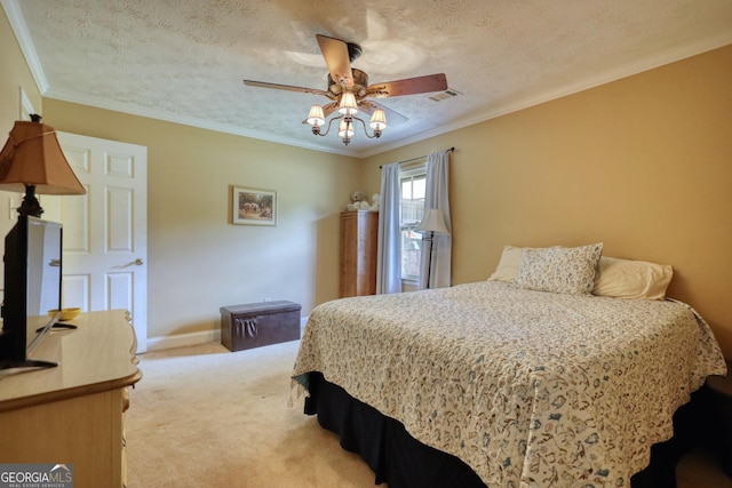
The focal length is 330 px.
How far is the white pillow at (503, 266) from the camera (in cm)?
299.6
